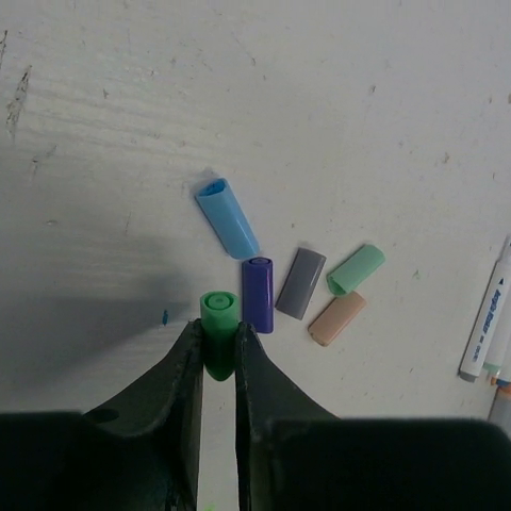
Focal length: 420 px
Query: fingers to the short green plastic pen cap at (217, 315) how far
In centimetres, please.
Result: 1.8
